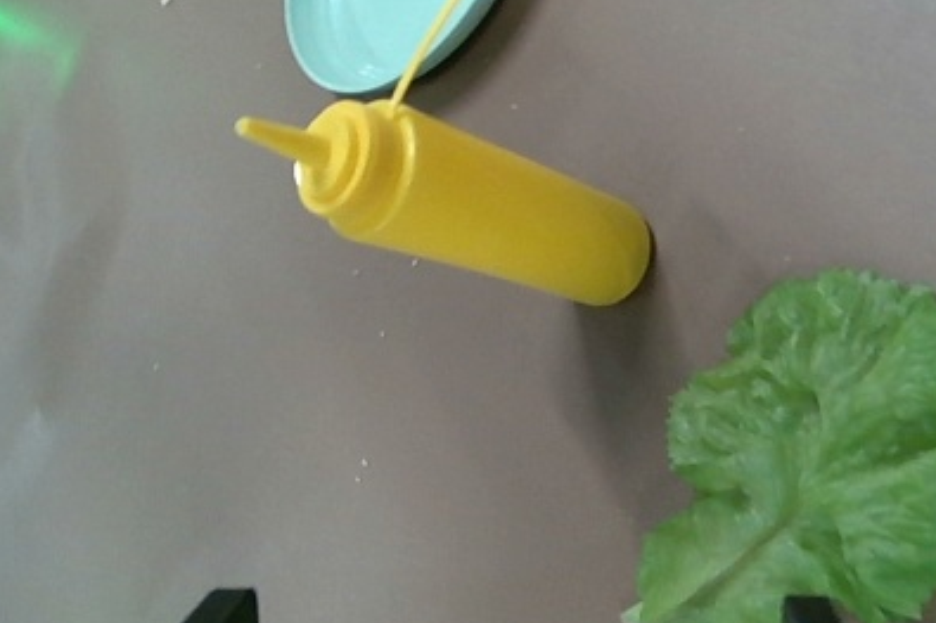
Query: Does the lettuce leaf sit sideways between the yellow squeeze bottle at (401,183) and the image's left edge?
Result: no
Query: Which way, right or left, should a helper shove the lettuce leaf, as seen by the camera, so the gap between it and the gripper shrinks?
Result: left
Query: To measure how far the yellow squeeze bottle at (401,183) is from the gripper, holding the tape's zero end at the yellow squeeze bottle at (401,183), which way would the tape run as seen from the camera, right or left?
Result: right
